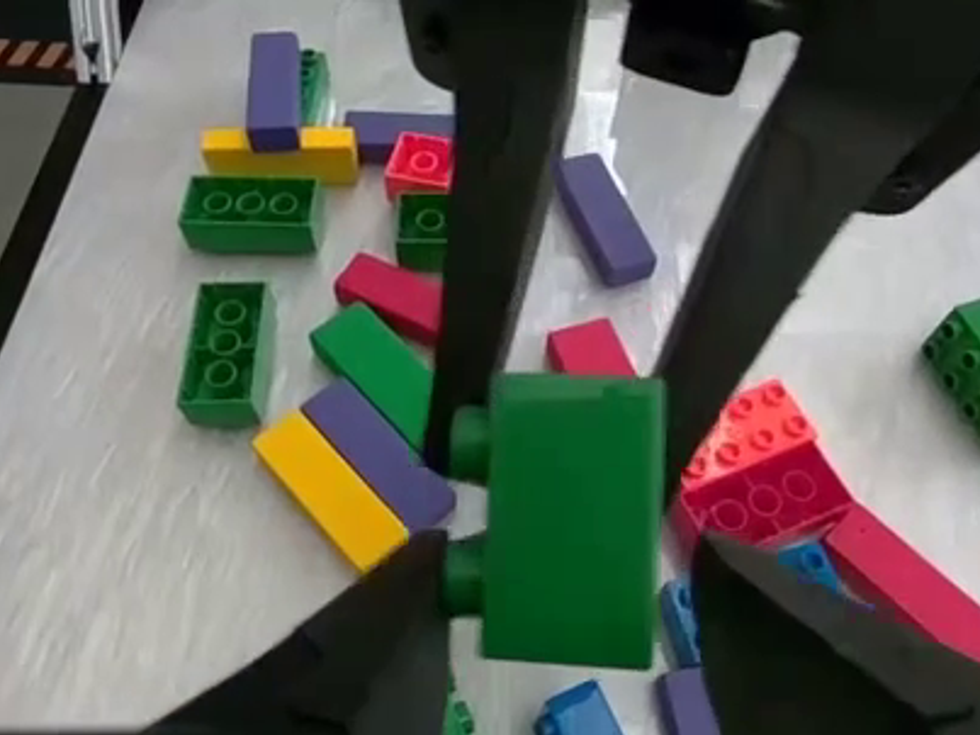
**Question:** If the green studded block seen at 565,517 and the red block seen at 769,470 were packed in a box in reverse order from how the photo shows them, which side would the red block seen at 769,470 be on, right or left?
a. right
b. left
**Answer:** b

**Question:** Cutting a strip off one side of this photo to lose the green studded block seen at 565,517 but keep the red block seen at 769,470, which side should I cut, left or right?
a. right
b. left
**Answer:** b

**Question:** If a fog effect that thickens with distance were added to this image, which of the green studded block seen at 565,517 or the red block seen at 769,470 would stay more clearly visible?
a. the green studded block
b. the red block
**Answer:** a

